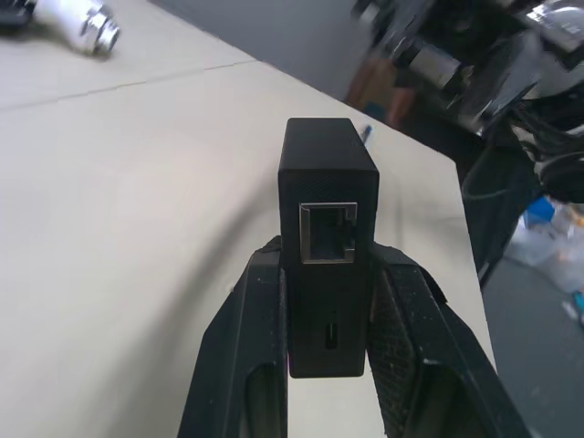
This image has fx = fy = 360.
The camera's distance to the small black box comes out to 0.075 m.
Side to side, the width of the small black box is about 0.019 m.
The true length of the small black box, not its pixel size, is 0.076 m.
